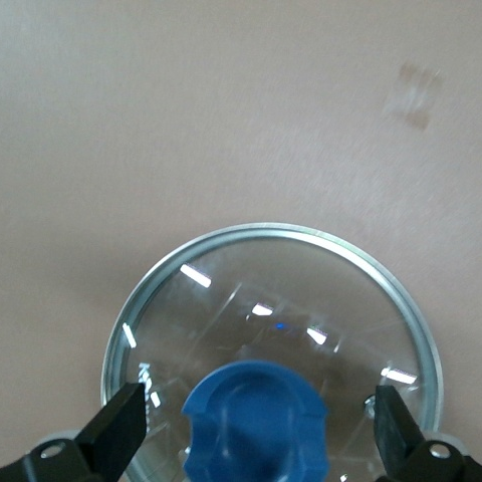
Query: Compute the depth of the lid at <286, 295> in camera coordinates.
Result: Approximately 20.0 centimetres.
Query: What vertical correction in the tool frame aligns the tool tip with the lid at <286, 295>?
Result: 3.3 centimetres up.
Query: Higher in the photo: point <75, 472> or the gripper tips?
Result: The gripper tips.
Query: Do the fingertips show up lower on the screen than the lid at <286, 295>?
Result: Yes.
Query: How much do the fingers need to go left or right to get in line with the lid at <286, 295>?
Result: 1.0 centimetres to the right.
